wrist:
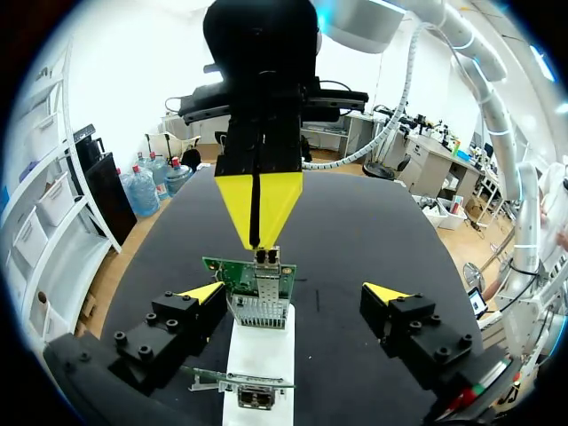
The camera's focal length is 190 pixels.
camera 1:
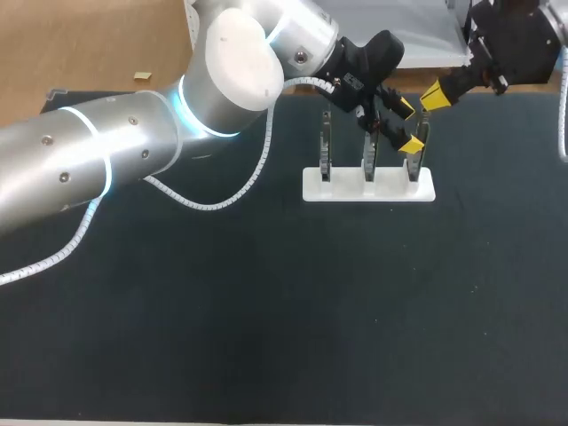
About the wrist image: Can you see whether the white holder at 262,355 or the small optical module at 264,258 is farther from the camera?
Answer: the white holder
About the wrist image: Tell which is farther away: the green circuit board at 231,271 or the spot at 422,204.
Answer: the spot at 422,204
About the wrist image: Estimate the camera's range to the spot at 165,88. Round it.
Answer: 6 feet
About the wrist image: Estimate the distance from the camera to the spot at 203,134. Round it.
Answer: 9 feet
